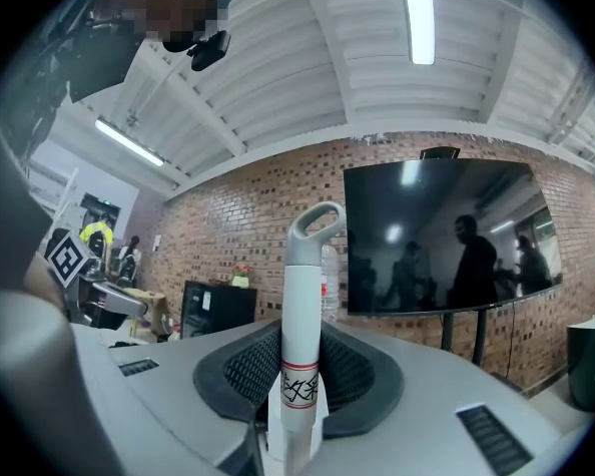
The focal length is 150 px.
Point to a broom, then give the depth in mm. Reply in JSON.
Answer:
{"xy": [305, 316], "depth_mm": 75}

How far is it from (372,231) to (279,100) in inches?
72.35

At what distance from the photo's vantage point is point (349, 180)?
0.743 m

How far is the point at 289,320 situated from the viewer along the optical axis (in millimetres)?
77

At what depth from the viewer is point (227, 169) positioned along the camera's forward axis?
199.1 centimetres

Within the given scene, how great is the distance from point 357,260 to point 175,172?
11.470 ft

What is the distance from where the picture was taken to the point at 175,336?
1.146 meters

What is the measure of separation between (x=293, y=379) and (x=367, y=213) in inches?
27.23

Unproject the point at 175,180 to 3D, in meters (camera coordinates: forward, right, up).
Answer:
(2.544, -2.492, 1.174)

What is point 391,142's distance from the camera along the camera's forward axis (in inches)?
45.60

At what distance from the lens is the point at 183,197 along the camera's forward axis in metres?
2.352

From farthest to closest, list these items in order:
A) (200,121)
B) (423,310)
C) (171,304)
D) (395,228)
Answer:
(171,304) > (200,121) > (395,228) > (423,310)

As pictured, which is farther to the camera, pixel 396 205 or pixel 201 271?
pixel 201 271

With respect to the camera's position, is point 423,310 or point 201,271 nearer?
point 423,310

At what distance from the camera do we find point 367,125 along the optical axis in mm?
1328

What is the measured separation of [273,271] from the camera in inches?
47.53

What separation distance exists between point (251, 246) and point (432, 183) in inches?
54.46

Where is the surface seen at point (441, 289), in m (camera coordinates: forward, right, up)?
(0.437, 0.564, -0.199)
